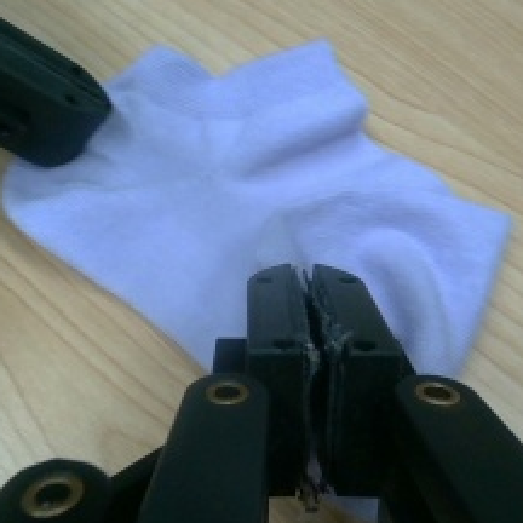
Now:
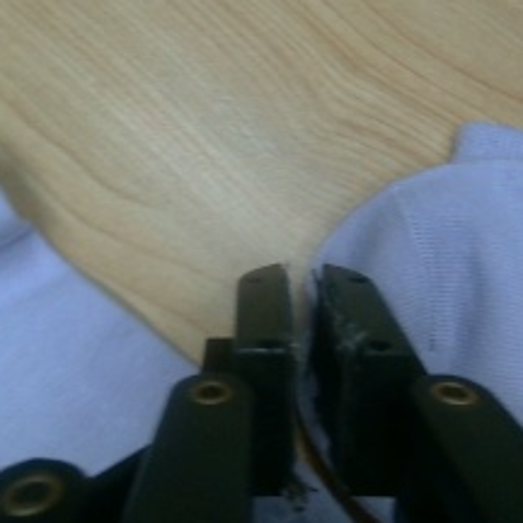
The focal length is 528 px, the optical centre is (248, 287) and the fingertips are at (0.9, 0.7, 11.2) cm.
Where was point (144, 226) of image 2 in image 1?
[427, 124]
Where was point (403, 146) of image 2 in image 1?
out of view
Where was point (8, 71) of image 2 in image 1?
[313, 27]
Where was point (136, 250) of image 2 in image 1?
[425, 139]
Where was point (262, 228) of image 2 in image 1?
[517, 131]
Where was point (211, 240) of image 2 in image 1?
[480, 136]
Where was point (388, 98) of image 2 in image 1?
out of view
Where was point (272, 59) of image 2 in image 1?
[506, 28]
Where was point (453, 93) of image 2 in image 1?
out of view
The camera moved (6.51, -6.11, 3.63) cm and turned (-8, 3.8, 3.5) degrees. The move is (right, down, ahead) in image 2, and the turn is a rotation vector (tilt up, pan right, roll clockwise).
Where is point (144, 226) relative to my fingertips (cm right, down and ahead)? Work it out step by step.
Match in image 1: (427, 124)
Lens distortion: small
Corrected for the turn = (427, 124) rotated by (8, -3.8, -3.5) degrees = (385, 33)
Parallax in x = 385 − 144 = 241 px
Pixels from centre = 385 − 248 = 137 px
Depth = (focal length × move right − pixels from centre × move ahead) / parallax = (528 × 6.51 − 137 × 3.63) / 241 = (3437.28 − 497.31) / 241 = 2939.97 / 241 = 12.2 cm
Right of the camera = (x − centre x) × depth / focal length = (144 − 248) × 12.2 / 528 = -2.4 cm
Down from the camera = (y − centre y) × depth / focal length = (226 − 287) × 12.2 / 528 = -1.4 cm
From the fingertips = (right, down, depth) − fingertips = (-2.4, -1.4, 12.2) − (0.9, 0.7, 11.2) = (-3.3, -2.1, 1.0) cm
Between the fingers? no
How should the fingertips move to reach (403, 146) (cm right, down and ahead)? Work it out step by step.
Match in image 1: out of view, so can't triangulate
Depth ≈ 12.9 cm
Right of the camera = (x − centre x) × depth / focal length = (403 − 248) × 12.9 / 528 = 3.8 cm
Down from the camera = (y − centre y) × depth / focal length = (146 − 287) × 12.9 / 528 = -3.4 cm
From the fingertips = (right, down, depth) − fingertips = (3.8, -3.4, 12.9) − (0.9, 0.7, 11.2) = (2.9, -4.1, 1.7) cm
Between the fingers? no
